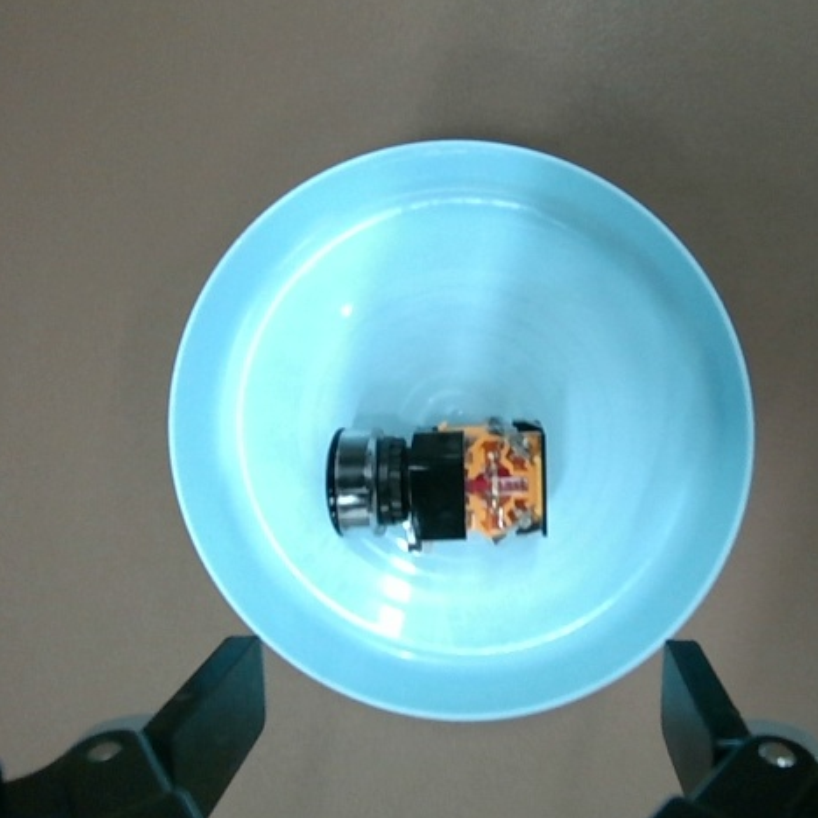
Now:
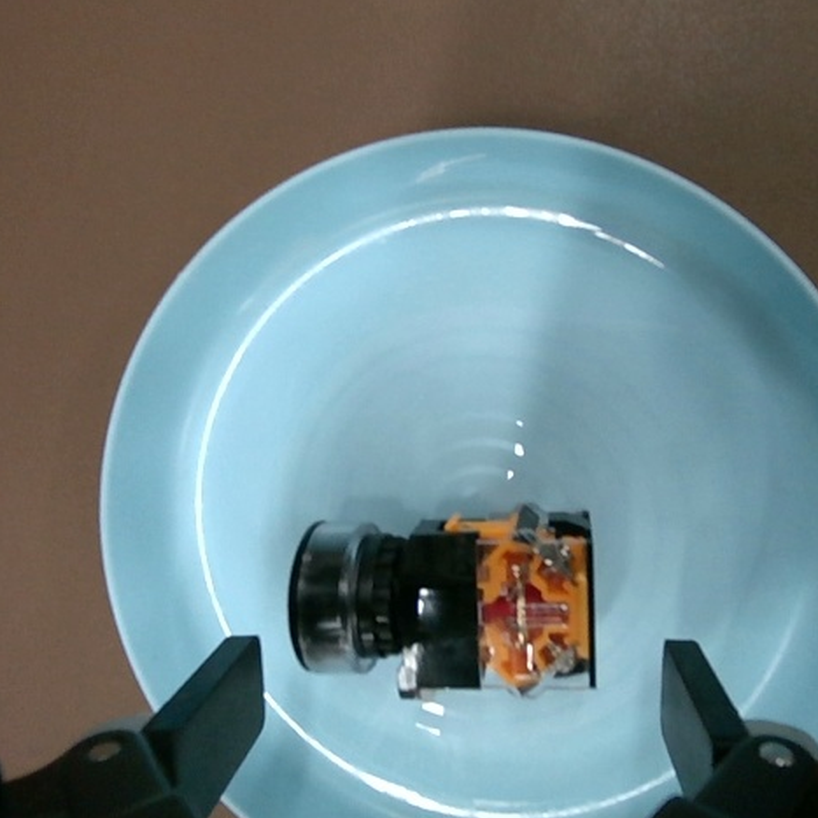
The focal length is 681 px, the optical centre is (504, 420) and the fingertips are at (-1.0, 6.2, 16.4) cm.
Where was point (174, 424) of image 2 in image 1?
[222, 361]
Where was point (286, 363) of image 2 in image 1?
[310, 312]
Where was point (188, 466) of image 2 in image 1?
[232, 390]
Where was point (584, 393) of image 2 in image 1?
[535, 332]
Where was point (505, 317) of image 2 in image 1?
[478, 278]
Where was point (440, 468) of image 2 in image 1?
[429, 389]
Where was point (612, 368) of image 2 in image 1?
[555, 315]
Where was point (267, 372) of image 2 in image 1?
[295, 319]
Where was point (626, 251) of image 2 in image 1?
[567, 232]
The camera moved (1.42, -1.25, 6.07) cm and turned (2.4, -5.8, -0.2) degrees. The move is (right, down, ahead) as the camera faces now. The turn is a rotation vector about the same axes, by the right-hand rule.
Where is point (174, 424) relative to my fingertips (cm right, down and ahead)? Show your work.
In image 1: (222, 361)
Lens distortion: small
Corrected for the turn = (222, 361) rotated by (-2.4, 5.8, 0.2) degrees = (301, 390)
Shift in x = 301 − 174 = 127 px
Pixels from centre = 301 − 504 = -203 px
Depth = (focal length × move right − pixels from centre × move ahead) / shift = (681 × 1.42 − (-203) × 6.07) / 127 = (967.02 − (-1232.21)) / 127 = 2199.23 / 127 = 17.3 cm
Right of the camera = (x − centre x) × depth / focal length = (174 − 504) × 17.3 / 681 = -8.4 cm
Down from the camera = (y − centre y) × depth / focal length = (424 − 420) × 17.3 / 681 = 0.1 cm
Offset = (right, down, depth) − fingertips = (-8.4, 0.1, 17.3) − (-1.0, 6.2, 16.4) = (-7.4, -6.1, 0.9) cm
Between the fingers? no
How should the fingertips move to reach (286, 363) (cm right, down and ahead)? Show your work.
In image 1: (310, 312)
Lens distortion: small
Corrected for the turn = (310, 312) rotated by (-2.4, 5.8, 0.2) degrees = (384, 343)
Shift in x = 384 − 286 = 98 px
Pixels from centre = 384 − 504 = -120 px
Depth = (focal length × move right − pixels from centre × move ahead) / shift = (681 × 1.42 − (-120) × 6.07) / 98 = (967.02 − (-728.4)) / 98 = 1695.42 / 98 = 17.3 cm
Right of the camera = (x − centre x) × depth / focal length = (286 − 504) × 17.3 / 681 = -5.5 cm
Down from the camera = (y − centre y) × depth / focal length = (363 − 420) × 17.3 / 681 = -1.4 cm
Offset = (right, down, depth) − fingertips = (-5.5, -1.4, 17.3) − (-1.0, 6.2, 16.4) = (-4.5, -7.6, 0.9) cm
Between the fingers? no
